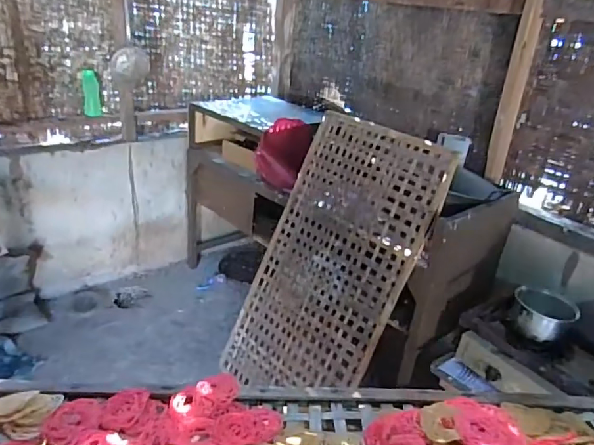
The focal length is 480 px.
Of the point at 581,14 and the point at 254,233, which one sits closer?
the point at 581,14

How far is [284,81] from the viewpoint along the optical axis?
249.2 centimetres

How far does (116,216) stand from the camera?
2268 millimetres

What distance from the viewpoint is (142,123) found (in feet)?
7.492

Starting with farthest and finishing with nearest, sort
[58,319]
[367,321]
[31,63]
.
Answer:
[58,319] → [31,63] → [367,321]

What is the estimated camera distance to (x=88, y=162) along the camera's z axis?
2076mm

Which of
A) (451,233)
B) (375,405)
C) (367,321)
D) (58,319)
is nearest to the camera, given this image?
(375,405)

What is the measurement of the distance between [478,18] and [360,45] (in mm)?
569

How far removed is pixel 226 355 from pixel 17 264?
0.937 metres

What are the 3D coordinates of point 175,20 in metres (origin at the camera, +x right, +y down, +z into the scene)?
(-0.549, -0.915, 2.159)

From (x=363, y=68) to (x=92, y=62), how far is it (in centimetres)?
118.3

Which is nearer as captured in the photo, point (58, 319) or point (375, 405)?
point (375, 405)

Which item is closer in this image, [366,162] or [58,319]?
[366,162]

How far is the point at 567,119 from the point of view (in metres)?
1.630

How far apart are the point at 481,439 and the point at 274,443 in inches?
10.75

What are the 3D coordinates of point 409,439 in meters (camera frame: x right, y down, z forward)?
(0.144, 0.279, 0.612)

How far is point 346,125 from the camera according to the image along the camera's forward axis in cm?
168.4

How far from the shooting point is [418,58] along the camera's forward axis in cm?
198.5

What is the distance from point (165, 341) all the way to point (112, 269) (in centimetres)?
52.8

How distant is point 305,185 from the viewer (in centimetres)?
178.5

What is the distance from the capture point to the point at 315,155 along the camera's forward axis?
1764 mm

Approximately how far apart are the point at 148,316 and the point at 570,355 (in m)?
1.704

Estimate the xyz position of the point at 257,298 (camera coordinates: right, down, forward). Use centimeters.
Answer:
(-15.2, 29.8, 185.7)
